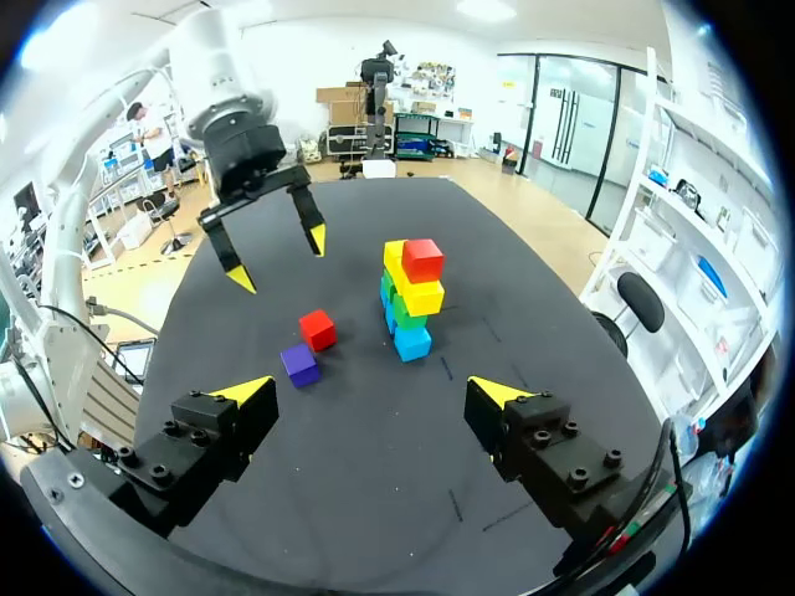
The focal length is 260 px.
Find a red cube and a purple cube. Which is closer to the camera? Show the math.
Red cube: at (318, 329), depth ≈ 27.4 cm
Purple cube: at (299, 363), depth ≈ 24.1 cm
Comparison: 24.1 < 27.4
Closer to the camera: purple cube
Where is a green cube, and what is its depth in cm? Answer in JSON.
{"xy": [404, 319], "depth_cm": 26.5}
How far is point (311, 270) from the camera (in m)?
0.397
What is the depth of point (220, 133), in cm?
18.3
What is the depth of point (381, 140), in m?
2.270
